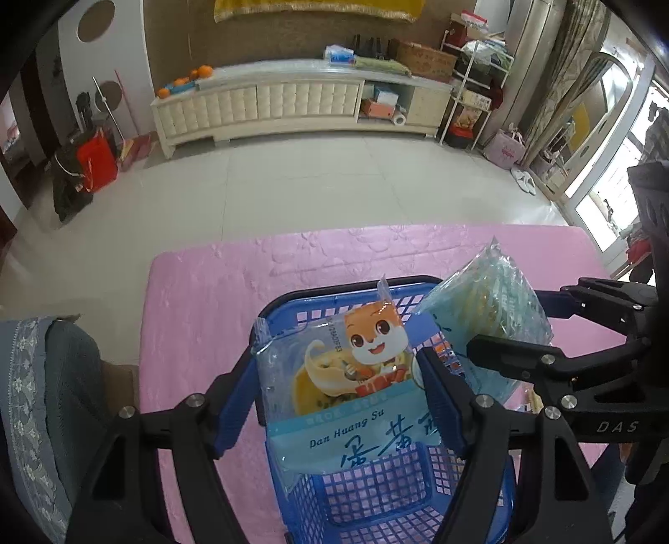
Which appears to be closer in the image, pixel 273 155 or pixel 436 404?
pixel 436 404

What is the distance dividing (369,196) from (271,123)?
657 mm

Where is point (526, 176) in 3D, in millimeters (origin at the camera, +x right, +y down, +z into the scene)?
(1345, -748, 1353)

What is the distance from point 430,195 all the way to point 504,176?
795mm

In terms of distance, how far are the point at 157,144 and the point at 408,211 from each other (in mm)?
1519

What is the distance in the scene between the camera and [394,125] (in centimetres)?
128.0

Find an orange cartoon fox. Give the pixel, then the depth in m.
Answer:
(347, 377), 0.108 m

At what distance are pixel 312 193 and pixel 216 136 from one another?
0.66 meters

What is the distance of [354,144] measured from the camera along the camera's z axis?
4.055ft

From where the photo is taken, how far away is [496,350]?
0.374 feet

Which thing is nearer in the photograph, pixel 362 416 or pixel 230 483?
pixel 362 416

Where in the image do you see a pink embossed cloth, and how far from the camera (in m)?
(201, 301), 0.301 m

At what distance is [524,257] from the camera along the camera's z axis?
417 millimetres

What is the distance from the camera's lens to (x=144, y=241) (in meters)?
0.81

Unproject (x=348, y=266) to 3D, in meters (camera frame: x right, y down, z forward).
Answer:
(0.015, -0.021, 0.353)

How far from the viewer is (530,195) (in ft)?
4.34

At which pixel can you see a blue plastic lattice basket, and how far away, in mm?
(376, 494), 208 mm

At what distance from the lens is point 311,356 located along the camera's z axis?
0.11 meters

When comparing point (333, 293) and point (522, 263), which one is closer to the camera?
point (333, 293)

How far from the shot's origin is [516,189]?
131.9 centimetres
